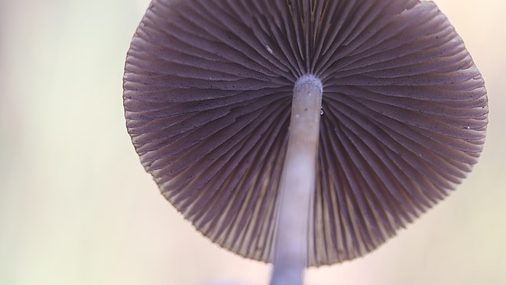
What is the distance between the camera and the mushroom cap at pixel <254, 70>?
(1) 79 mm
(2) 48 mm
1

